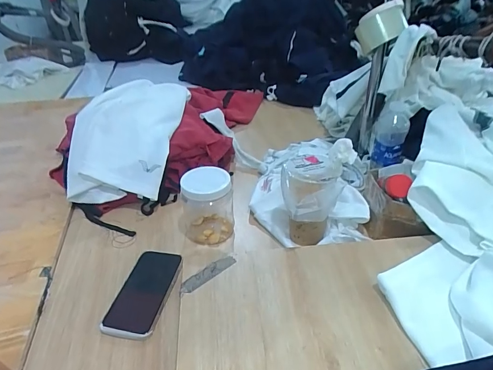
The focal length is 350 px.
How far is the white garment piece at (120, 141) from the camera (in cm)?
79.9
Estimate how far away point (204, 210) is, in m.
0.617
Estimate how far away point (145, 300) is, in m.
0.553
